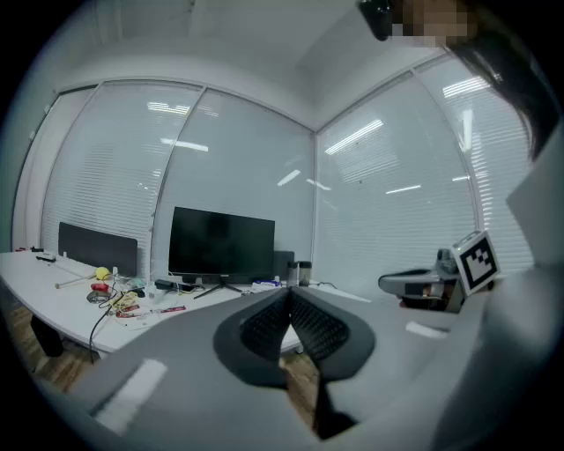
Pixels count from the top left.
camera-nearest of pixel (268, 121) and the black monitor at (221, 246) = black monitor at (221, 246)
